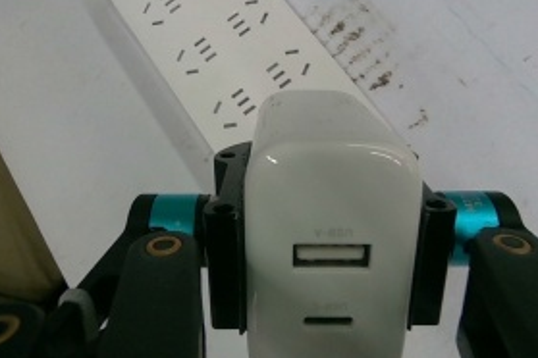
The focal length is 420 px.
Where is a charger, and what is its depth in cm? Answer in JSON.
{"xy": [332, 239], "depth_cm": 7.4}
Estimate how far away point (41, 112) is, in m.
0.30
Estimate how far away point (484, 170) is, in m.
0.24
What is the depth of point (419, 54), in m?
0.26
